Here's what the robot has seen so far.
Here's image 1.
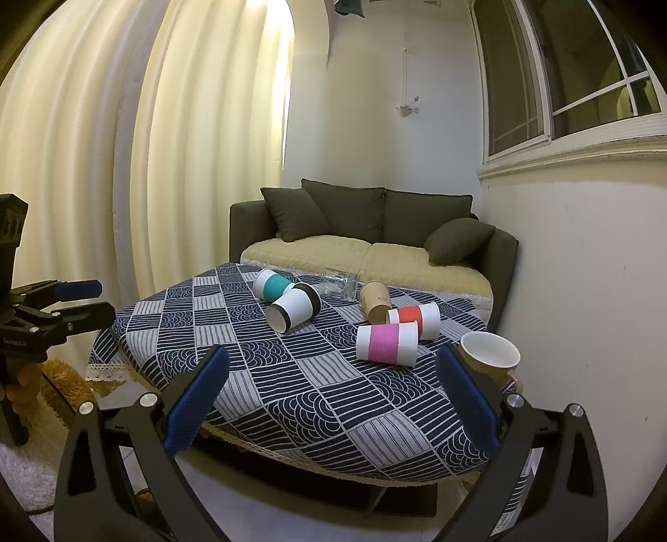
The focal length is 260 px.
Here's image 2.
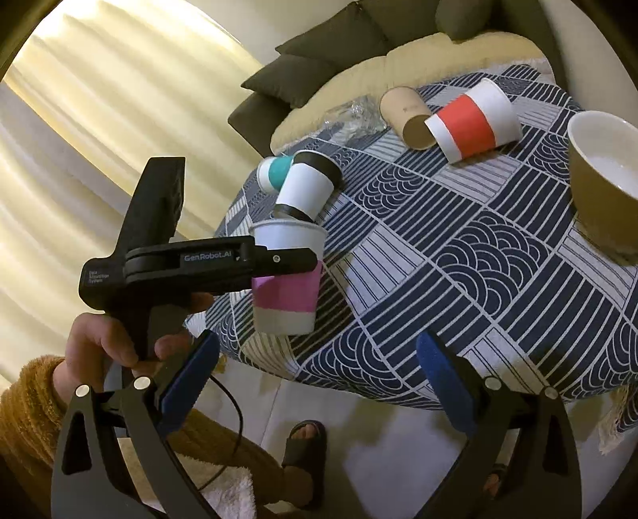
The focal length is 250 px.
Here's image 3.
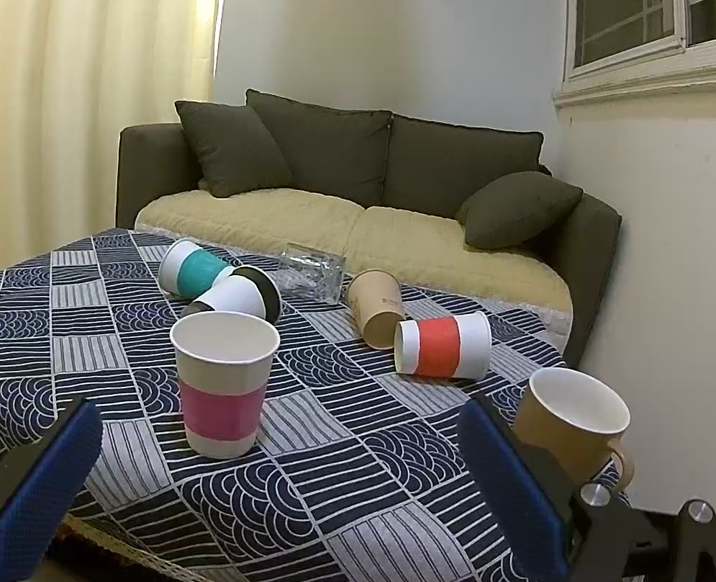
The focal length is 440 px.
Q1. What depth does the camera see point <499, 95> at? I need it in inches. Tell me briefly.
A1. I'd say 58.6 inches.

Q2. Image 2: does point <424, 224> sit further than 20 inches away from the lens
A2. nope

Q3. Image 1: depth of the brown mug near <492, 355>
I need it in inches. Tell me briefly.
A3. Approximately 13.0 inches.

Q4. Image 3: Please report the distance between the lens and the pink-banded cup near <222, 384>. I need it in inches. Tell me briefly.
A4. It's roughly 10.4 inches from the lens.

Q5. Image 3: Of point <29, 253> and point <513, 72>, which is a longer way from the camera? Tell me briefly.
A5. The farther one is point <513, 72>.

